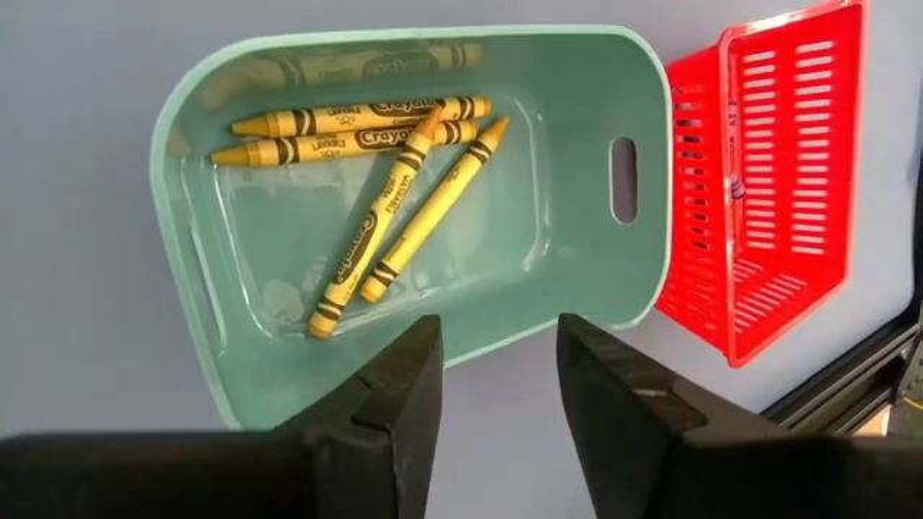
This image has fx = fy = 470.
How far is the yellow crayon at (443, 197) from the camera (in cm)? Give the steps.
True size: about 9.2 cm
Endpoints: (365, 298), (505, 117)
Size in pixels = sqrt((505 - 365)^2 + (298 - 117)^2) = 229 px
Distance from the camera = focal length * true size / size in pixels = 470 * 9.2 / 229 = 18.9 cm
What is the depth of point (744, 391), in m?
0.339
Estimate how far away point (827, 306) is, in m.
0.381
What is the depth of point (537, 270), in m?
0.215
